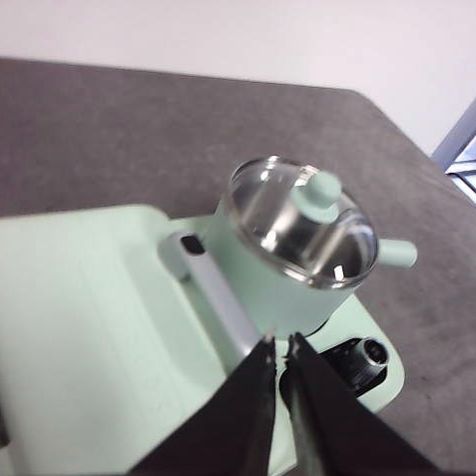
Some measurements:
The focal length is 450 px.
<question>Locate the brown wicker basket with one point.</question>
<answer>not found</answer>
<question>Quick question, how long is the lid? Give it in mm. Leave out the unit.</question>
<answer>152</answer>
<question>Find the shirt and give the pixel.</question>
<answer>shirt not found</answer>
